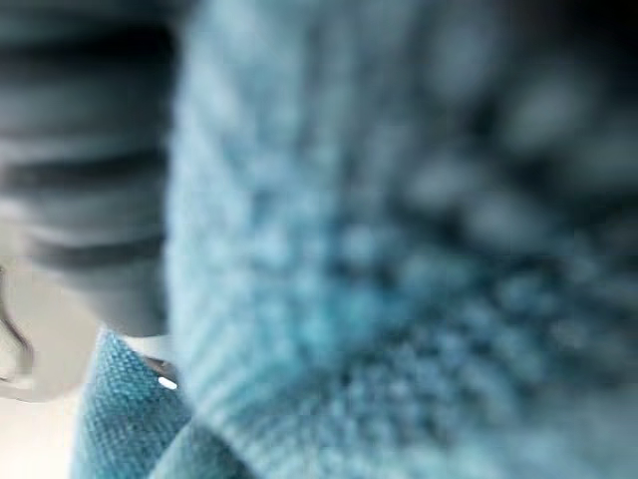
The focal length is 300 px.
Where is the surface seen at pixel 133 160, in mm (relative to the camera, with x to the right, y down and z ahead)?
(-25, -13, 42)

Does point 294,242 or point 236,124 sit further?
point 294,242

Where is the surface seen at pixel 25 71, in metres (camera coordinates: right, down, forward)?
(-0.032, -0.020, 0.032)

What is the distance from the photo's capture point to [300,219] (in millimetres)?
58

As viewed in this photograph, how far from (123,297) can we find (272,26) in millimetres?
60

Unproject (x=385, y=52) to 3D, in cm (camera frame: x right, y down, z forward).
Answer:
(1.1, -2.9, 4.4)

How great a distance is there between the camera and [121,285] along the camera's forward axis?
6.2 centimetres

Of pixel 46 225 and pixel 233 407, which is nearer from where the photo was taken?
pixel 46 225

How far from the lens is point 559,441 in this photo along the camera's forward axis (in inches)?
1.52

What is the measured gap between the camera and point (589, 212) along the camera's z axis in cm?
4.0

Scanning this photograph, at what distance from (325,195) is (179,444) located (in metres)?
0.07

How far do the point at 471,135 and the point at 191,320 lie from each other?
0.06 metres

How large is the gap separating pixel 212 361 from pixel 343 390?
0.096 ft

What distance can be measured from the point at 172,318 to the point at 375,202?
0.05 meters

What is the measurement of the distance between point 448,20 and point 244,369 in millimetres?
70

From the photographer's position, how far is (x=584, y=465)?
0.04m

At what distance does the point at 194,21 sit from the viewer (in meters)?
0.04

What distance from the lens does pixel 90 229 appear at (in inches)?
1.72

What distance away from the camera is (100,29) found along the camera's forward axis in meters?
0.03

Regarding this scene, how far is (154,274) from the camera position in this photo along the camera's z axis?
0.06 meters

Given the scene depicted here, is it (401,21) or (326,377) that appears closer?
(401,21)
